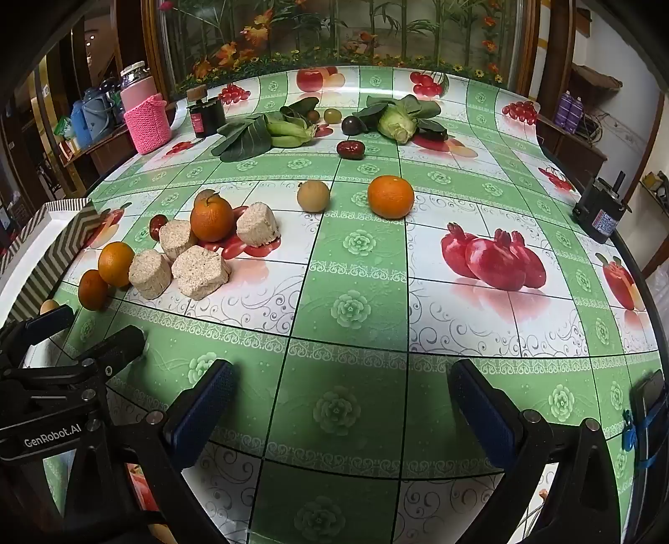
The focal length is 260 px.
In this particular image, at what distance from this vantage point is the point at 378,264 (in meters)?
0.151

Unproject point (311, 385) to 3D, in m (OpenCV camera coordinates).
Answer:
(-0.014, 0.044, 0.110)

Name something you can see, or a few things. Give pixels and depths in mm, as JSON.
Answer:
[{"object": "tan round fruit", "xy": [312, 196], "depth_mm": 164}]

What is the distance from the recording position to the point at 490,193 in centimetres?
20.6

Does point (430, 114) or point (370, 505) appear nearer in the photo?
point (370, 505)

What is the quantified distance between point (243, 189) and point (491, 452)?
0.243m

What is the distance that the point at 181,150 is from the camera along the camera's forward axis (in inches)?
11.71

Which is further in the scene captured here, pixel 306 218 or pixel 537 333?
pixel 306 218

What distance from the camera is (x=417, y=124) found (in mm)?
260

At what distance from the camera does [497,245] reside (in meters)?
0.164

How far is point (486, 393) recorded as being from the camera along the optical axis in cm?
7.7

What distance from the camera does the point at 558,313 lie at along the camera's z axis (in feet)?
0.421

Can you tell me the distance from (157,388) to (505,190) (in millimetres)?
328

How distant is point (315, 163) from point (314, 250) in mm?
120

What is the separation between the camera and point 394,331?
126 millimetres

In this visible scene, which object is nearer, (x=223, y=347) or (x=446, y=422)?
(x=446, y=422)

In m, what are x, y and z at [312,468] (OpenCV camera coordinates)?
(-0.012, 0.075, 0.087)

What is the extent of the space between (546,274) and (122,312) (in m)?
0.309
